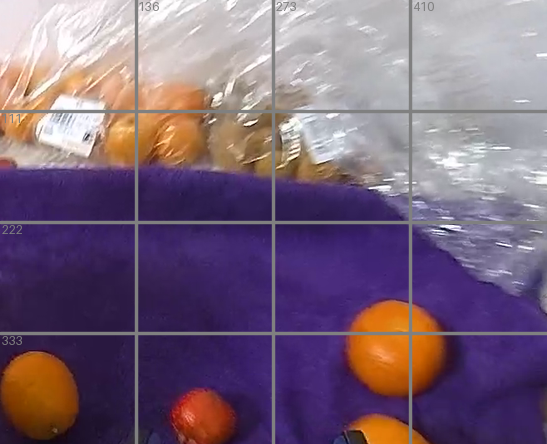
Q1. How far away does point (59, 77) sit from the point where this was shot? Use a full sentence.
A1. From the viewpoint of this photo, point (59, 77) is 0.35 metres away.

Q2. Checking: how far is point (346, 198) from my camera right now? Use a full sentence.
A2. By my estimate, point (346, 198) is 0.26 metres from the camera.

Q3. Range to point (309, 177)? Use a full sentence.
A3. In this image, the depth of point (309, 177) is roughly 0.30 metres.

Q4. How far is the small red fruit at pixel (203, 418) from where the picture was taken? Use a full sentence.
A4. Relative to the camera, the small red fruit at pixel (203, 418) sits at a depth of 0.17 metres.

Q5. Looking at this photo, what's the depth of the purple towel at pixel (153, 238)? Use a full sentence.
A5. The estimated depth of the purple towel at pixel (153, 238) from the camera is 0.27 metres.

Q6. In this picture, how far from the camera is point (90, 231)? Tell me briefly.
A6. The distance from the camera to point (90, 231) is 0.27 metres.

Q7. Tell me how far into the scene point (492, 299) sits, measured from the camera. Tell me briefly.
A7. The distance between the lens and point (492, 299) is 0.21 metres.

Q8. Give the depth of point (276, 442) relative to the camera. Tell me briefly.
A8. From the lens, point (276, 442) is about 0.18 metres away.

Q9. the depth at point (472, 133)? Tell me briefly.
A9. The camera is separated from point (472, 133) by 0.24 metres.

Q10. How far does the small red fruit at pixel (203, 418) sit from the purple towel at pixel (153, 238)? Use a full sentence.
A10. Taking depth into account, the purple towel at pixel (153, 238) and the small red fruit at pixel (203, 418) are 0.12 metres apart.

